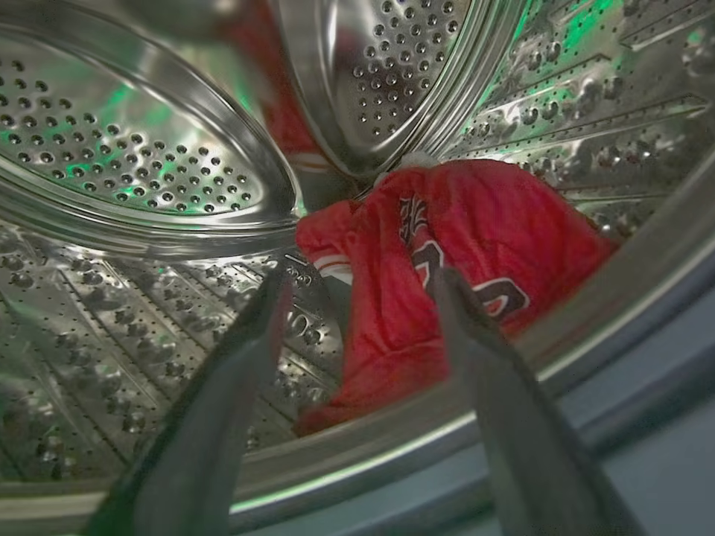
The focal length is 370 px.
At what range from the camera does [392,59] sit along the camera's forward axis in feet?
1.10

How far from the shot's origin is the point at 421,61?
338 millimetres

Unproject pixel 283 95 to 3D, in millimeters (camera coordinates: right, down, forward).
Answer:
(-67, -155, 329)

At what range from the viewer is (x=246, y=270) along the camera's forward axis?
0.36 meters

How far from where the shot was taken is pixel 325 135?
0.37 meters

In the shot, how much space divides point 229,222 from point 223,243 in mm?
22

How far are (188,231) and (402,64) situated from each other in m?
0.26

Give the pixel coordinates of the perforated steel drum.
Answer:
(82, 149)

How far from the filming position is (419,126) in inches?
14.88

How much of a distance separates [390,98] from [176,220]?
24.1cm

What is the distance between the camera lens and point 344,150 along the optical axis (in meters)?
0.39

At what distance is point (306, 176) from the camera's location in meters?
0.39

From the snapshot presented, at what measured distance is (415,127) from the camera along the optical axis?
378mm

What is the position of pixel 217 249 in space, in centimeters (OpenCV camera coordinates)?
(-14.1, -1.9, 37.4)
